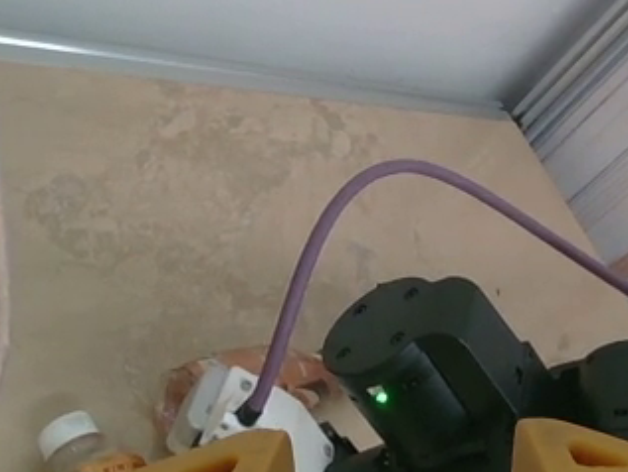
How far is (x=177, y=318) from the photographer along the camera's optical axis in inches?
22.46

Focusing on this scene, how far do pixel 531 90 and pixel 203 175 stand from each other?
1.928 feet

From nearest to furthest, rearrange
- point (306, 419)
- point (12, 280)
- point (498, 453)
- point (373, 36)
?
1. point (498, 453)
2. point (306, 419)
3. point (12, 280)
4. point (373, 36)

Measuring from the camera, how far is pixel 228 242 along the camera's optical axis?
0.637 m

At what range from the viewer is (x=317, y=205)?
0.718 metres

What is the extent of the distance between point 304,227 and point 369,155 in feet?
0.504

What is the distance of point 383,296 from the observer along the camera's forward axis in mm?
344

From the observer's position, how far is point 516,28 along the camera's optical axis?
999 mm

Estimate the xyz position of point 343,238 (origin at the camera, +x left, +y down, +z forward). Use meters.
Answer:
(-0.028, 0.002, 0.709)

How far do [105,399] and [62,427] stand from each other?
0.036m

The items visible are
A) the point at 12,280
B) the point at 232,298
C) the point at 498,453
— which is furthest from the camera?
the point at 232,298

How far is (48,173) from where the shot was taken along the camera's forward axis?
0.587m

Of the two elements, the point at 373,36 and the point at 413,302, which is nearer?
the point at 413,302

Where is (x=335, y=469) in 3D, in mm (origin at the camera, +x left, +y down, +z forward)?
(-11, 112, 385)

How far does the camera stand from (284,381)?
1.729 feet

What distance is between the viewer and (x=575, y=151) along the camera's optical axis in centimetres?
102.4

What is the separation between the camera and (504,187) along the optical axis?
90.7cm

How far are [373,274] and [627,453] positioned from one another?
621 millimetres

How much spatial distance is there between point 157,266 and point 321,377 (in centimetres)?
14.7

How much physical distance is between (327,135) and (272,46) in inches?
5.79

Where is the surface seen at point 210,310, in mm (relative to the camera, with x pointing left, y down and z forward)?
(75, 54, 588)

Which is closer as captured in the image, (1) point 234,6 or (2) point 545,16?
(1) point 234,6

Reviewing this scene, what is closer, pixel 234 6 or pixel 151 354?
pixel 151 354
